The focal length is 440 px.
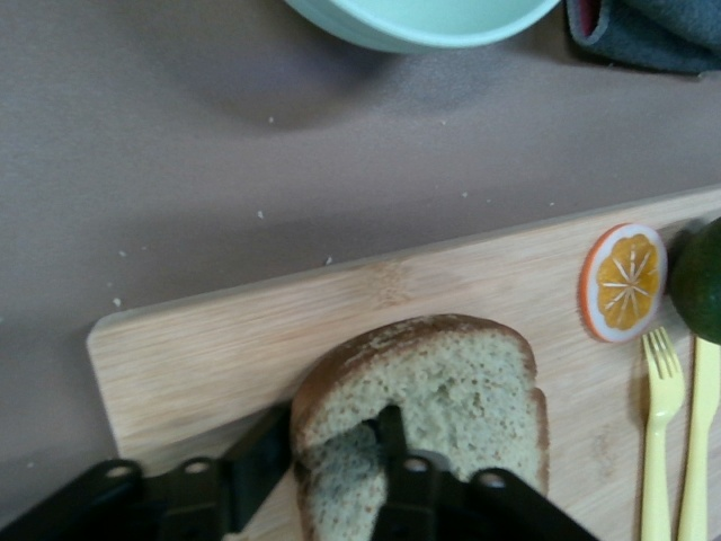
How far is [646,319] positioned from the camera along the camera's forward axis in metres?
0.22

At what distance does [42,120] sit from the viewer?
0.13 meters

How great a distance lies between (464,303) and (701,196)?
161mm

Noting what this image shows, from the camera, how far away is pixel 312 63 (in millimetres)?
154

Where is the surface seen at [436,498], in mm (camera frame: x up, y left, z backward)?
(-54, -18, -104)

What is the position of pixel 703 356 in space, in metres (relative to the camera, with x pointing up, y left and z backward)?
(-0.048, -0.192, -0.244)

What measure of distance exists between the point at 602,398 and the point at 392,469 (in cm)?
15.5

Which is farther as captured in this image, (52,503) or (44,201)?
(44,201)

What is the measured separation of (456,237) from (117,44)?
0.14 m

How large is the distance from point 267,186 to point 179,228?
3.3 cm

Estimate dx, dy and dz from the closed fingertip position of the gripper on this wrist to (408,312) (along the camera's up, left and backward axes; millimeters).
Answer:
(44, -28, -6)

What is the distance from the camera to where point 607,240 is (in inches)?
7.87

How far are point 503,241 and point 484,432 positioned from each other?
77 millimetres

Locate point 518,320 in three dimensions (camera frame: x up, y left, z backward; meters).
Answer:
(-0.021, -0.068, -0.191)

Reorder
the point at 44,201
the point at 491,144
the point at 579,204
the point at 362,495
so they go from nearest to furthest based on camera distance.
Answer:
1. the point at 44,201
2. the point at 362,495
3. the point at 491,144
4. the point at 579,204

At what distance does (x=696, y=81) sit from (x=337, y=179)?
0.21 metres

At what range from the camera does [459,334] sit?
161mm

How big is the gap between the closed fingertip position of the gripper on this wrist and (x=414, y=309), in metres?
0.06

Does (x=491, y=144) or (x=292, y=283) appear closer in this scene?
(x=292, y=283)

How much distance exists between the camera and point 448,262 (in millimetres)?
173

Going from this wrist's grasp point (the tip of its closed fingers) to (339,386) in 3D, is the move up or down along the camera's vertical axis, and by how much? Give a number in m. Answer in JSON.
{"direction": "up", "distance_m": 0.022}

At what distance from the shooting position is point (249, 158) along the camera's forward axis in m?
0.15

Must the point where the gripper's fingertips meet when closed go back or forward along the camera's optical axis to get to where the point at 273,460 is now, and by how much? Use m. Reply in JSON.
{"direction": "back", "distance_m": 0.019}

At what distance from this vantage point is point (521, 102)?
0.19 metres

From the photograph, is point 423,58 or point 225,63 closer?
point 225,63

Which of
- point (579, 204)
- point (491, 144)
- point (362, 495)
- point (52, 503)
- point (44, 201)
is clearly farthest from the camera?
point (579, 204)

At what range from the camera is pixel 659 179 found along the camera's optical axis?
234mm
